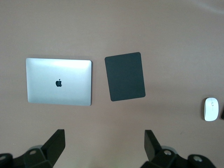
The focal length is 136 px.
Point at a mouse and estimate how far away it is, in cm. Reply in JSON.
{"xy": [211, 109], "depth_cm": 60.9}
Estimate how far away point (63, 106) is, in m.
0.651
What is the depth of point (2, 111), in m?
0.662
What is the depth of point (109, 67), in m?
0.621
